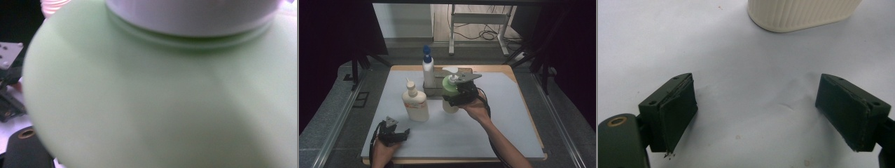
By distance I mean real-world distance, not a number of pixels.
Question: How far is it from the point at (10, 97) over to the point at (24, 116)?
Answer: 2.1 in

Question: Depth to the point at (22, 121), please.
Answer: 11.1 in

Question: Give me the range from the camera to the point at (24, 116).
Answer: 11.3 in

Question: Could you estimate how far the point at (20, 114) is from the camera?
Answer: 10.0 in

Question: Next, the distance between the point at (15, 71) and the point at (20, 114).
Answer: 3.4 in

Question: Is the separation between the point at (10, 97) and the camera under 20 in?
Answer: yep

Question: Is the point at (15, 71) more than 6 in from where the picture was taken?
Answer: yep

